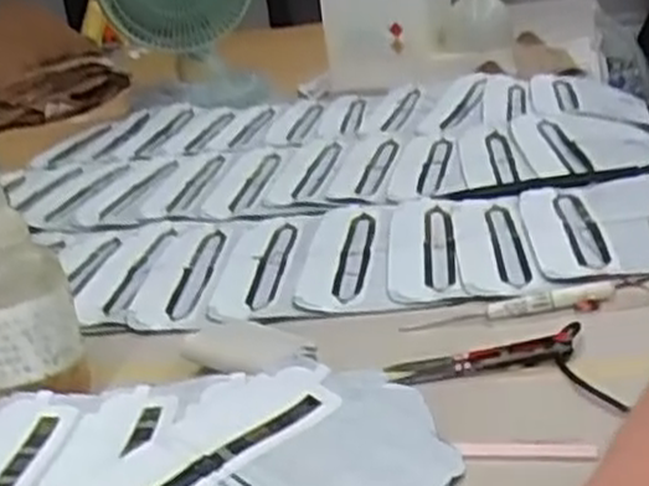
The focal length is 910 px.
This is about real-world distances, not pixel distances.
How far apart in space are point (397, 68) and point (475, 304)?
1.926ft

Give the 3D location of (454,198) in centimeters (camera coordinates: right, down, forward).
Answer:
(10.7, -3.6, 75.1)

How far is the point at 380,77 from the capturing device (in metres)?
1.104

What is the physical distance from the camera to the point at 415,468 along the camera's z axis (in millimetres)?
417

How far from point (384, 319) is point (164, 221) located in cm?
27.1

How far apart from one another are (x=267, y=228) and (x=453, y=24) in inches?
18.48

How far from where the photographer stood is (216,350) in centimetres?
53.8

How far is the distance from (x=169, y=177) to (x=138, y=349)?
0.339m

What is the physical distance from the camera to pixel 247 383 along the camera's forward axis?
489 mm

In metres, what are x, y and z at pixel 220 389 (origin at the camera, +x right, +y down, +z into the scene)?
(-0.056, 0.078, 0.488)

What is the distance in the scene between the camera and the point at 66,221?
824 mm

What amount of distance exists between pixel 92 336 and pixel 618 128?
527mm

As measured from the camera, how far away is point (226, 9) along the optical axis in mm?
1174

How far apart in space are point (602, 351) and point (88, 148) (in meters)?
0.706

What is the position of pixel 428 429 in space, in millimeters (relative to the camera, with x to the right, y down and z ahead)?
(51, 92, 449)

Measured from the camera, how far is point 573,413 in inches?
17.81

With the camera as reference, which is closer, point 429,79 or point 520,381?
point 520,381

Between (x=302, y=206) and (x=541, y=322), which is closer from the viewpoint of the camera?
(x=541, y=322)

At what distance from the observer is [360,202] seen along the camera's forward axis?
2.497 feet

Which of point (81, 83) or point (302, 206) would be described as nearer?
point (302, 206)

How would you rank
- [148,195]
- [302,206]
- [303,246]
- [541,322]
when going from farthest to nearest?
[148,195], [302,206], [303,246], [541,322]

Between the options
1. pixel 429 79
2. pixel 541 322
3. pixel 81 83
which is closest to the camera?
pixel 541 322

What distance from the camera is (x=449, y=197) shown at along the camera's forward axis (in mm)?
755
